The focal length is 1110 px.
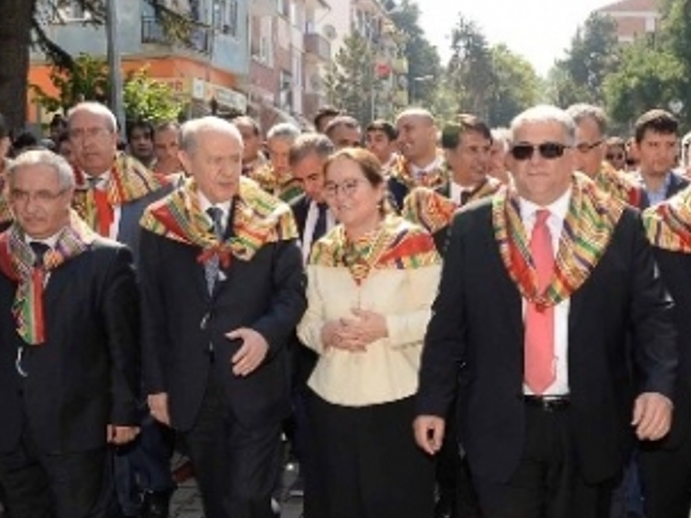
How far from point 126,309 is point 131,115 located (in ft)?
72.0

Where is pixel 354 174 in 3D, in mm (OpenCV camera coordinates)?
(40, -342, 4541)

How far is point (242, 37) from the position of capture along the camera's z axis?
47744mm

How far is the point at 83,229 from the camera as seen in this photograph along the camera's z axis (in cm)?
483

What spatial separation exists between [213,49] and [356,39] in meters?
22.7

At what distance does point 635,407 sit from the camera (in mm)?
4017

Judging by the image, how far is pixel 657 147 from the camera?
641 cm

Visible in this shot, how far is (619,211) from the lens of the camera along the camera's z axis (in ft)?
13.3

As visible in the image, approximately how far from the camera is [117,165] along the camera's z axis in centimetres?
623

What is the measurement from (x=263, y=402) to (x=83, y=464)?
0.80 meters

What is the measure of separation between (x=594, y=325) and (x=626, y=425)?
1.45 ft

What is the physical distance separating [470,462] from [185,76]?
125 feet

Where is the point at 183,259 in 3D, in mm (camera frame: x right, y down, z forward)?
(-666, 1, 4730)

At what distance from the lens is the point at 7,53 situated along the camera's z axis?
17958 mm

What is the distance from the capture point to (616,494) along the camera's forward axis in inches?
189

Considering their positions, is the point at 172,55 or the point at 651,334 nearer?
the point at 651,334

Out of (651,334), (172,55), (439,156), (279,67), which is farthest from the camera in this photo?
(279,67)

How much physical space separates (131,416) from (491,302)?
1671mm

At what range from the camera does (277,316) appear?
4563 millimetres

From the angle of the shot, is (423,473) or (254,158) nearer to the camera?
(423,473)

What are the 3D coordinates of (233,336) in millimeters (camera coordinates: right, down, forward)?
(-438, 309, 4483)

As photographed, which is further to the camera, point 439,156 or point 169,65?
point 169,65

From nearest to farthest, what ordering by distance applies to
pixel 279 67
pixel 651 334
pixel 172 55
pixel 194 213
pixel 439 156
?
pixel 651 334 → pixel 194 213 → pixel 439 156 → pixel 172 55 → pixel 279 67
